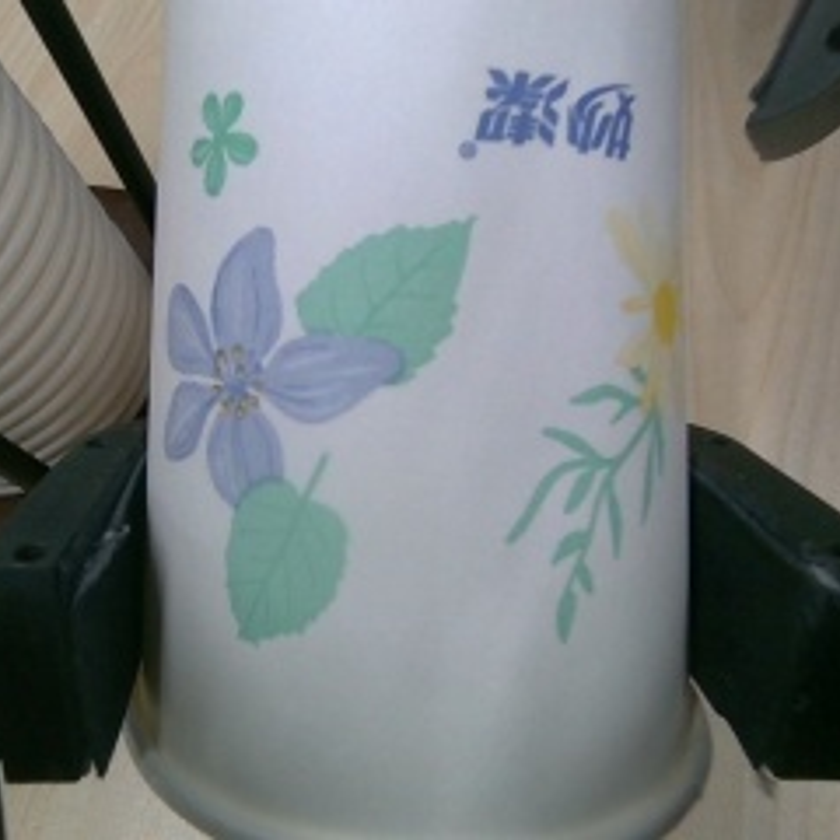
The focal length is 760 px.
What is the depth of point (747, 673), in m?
0.07
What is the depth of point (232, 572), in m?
0.06
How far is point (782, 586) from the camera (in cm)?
6.0
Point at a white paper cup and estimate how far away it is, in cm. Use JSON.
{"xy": [407, 351], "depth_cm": 5.5}
